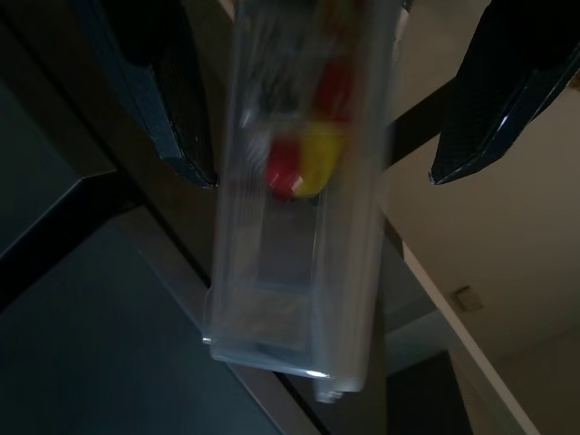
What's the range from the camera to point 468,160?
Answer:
~9.0 centimetres
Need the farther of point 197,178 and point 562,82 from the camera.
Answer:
Point 197,178
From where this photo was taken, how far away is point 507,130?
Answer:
~7.7 centimetres
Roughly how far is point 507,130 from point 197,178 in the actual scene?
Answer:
~8.0 centimetres
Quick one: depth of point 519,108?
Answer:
~7.2 centimetres
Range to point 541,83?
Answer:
~6.7 centimetres
